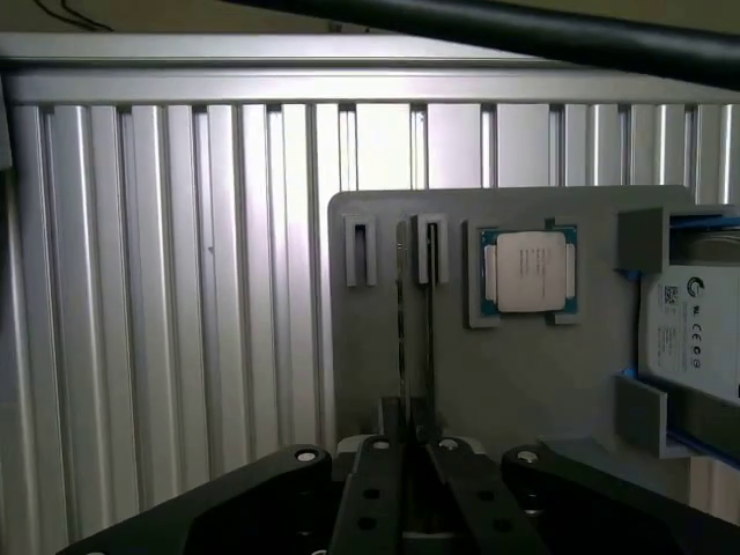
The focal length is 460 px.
**Question:** How far does the camera sit from the square processor chip at pixel (530, 272)?
**Answer:** Around 9.4 inches

**Question:** How far does the camera sit from the ram at pixel (419, 346)?
**Answer:** Around 9.9 inches

**Question:** How far does the camera sit from the hard drive at pixel (693, 337)?
**Answer:** Around 8.4 inches

**Question:** How far does the camera sit from pixel (235, 370)?
**Answer:** Around 10.0 inches

**Question:** How far does the camera sit from the ribbed metal tabletop at pixel (175, 289)?
**Answer:** Around 9.8 inches

**Question:** How far does the camera sit from pixel (300, 377)?
**Answer:** Around 10.1 inches

**Question:** In this image, is pixel (125, 64) over 20 inches away from the camera?
**Answer:** No

**Question:** Pixel (495, 401) is how far from the camera?
**Answer:** Around 10.1 inches

